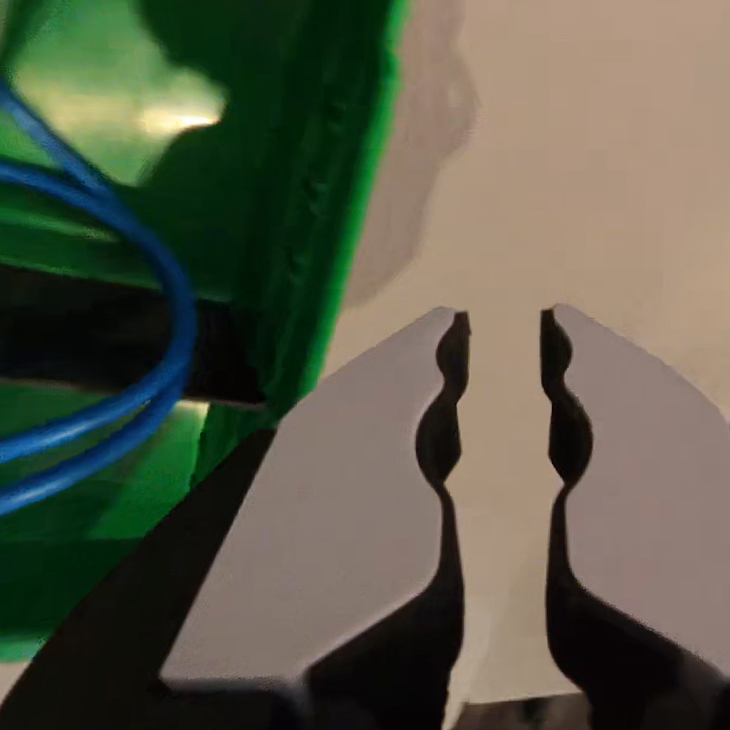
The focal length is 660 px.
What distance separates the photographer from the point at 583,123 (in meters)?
0.272

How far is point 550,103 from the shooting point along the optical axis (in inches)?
10.46

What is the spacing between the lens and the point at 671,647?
6.1cm

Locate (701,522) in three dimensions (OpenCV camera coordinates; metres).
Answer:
(0.041, 0.019, 0.073)

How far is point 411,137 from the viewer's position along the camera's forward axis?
10.44 inches

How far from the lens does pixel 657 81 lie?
0.267 m

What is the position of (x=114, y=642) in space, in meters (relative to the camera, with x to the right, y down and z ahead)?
(-0.024, 0.028, 0.075)

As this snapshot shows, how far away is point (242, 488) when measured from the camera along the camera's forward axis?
0.301 ft

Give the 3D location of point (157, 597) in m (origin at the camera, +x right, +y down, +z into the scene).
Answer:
(-0.021, 0.025, 0.079)

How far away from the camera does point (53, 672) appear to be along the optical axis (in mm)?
73

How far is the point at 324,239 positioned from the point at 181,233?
10.2 centimetres

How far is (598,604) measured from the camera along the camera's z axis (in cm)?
6.7

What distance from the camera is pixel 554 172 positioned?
282 mm
